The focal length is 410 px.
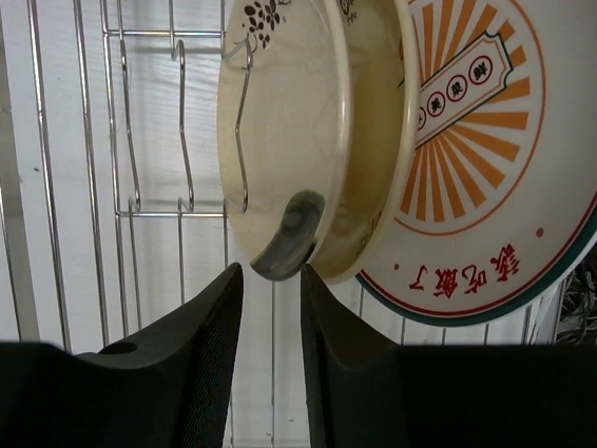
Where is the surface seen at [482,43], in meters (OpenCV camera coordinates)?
(0.074, -0.072, 0.166)

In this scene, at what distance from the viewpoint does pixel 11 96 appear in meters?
0.267

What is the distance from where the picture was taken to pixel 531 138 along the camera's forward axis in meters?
0.150

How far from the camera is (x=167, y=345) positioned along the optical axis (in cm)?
7.6

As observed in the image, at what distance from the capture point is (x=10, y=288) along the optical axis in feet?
0.966

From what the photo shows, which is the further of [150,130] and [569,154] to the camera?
[150,130]

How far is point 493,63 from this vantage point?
162mm

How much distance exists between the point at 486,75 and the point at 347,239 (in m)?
0.086

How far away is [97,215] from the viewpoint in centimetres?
28.6

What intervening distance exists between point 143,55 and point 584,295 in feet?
1.192

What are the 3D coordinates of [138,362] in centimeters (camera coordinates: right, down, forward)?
(-2.5, 2.1, 6.3)

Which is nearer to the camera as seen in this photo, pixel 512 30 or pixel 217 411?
pixel 217 411

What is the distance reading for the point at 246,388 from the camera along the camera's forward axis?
0.319 meters

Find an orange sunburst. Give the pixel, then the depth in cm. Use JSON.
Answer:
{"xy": [489, 127], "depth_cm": 16.6}

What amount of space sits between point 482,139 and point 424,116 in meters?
0.035

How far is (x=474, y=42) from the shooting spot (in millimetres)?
169

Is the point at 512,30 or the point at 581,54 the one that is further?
the point at 512,30
